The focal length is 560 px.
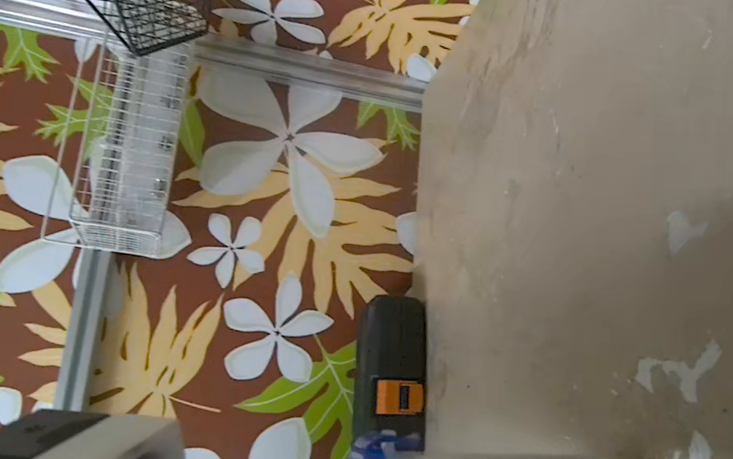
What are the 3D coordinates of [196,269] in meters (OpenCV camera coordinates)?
(-0.222, 0.052, 0.826)

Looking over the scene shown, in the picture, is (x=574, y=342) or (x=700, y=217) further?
(x=574, y=342)

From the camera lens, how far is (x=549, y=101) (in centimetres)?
42.3

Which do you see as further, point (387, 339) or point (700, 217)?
point (387, 339)

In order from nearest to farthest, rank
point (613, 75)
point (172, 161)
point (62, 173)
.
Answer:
point (613, 75) < point (172, 161) < point (62, 173)

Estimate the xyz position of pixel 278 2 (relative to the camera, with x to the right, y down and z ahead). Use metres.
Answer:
(-0.105, -0.276, 0.769)

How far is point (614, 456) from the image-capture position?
292mm

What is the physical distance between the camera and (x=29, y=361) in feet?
2.53

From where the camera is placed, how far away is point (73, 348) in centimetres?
75.8

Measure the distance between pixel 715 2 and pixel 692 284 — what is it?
0.433 ft

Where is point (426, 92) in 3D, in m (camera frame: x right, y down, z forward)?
(0.099, -0.193, 0.842)

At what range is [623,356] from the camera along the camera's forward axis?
294 mm

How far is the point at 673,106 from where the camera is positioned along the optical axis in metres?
0.27

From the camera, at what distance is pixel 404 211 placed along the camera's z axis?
893 mm

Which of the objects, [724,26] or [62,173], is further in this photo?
[62,173]

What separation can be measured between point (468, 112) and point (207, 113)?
1.384 ft

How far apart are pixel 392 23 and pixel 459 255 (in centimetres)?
33.7

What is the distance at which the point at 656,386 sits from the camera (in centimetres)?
26.4

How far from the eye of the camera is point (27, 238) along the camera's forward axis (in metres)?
0.80

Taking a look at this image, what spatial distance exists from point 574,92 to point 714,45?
13.9cm

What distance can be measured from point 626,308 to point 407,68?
2.135ft

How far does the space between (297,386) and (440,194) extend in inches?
13.04

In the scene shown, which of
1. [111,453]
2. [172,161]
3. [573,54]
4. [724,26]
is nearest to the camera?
[111,453]
